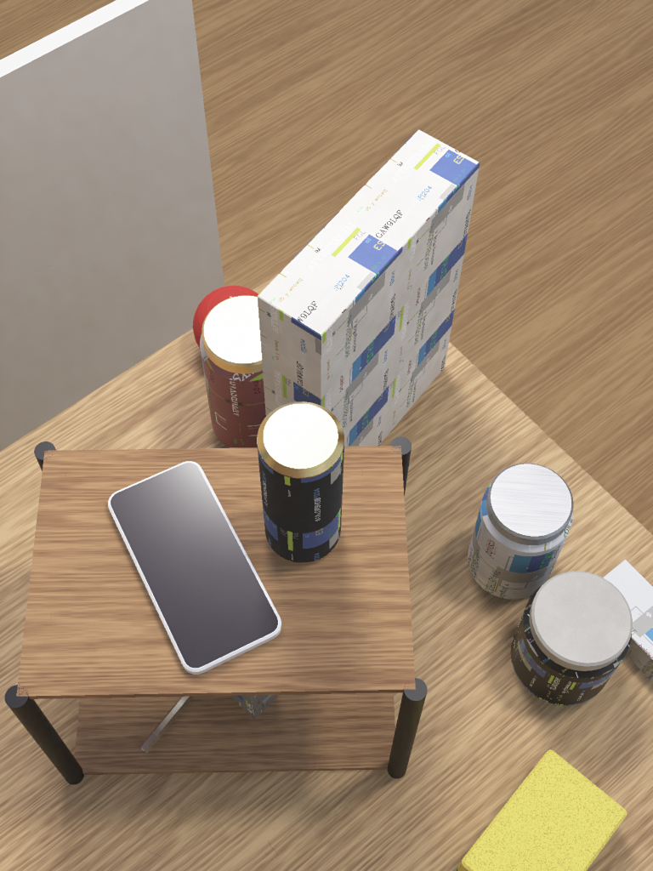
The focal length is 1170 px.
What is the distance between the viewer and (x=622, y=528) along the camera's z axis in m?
1.051

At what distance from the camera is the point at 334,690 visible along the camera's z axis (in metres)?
0.761

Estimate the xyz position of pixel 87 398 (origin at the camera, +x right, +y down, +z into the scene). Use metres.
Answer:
(-0.229, -0.035, 1.116)

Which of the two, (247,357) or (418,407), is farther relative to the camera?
(418,407)

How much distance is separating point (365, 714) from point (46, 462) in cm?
33.5

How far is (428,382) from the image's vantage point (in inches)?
43.91

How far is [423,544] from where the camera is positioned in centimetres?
104.2

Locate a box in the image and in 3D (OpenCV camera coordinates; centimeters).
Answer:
(372, 295), at (3.4, -10.2, 85.1)

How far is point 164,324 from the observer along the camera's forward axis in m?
1.594

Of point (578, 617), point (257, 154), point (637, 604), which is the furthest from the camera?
point (257, 154)

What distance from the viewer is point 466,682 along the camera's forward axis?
979 mm

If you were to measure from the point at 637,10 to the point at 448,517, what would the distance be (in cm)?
181.1

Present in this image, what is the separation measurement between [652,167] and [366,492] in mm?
1645

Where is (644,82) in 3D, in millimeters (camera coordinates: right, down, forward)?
(647, -719, 2372)

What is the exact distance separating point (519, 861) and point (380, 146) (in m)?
1.662

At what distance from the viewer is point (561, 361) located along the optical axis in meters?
2.031

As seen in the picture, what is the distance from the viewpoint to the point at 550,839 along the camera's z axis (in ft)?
2.884

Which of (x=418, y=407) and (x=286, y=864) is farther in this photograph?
(x=418, y=407)
